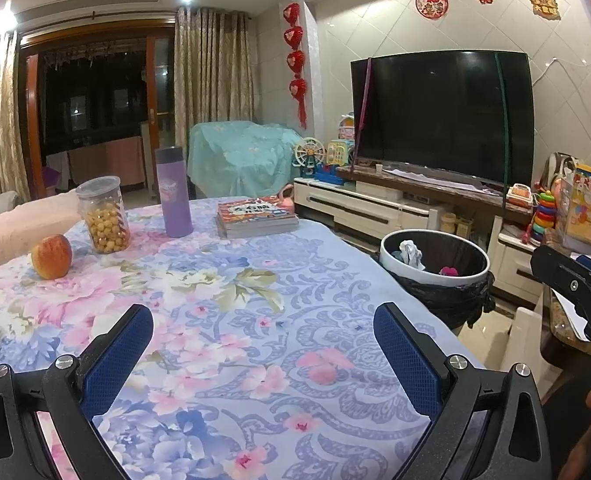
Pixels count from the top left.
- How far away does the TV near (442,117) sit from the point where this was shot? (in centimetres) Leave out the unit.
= 123.5
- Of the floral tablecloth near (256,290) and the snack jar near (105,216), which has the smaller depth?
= floral tablecloth
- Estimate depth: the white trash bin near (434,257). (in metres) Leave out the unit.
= 0.502
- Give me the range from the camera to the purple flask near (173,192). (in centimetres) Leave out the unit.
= 51.2
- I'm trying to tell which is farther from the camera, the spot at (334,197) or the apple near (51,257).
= spot at (334,197)
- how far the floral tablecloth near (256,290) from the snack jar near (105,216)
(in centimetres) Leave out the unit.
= 35.0
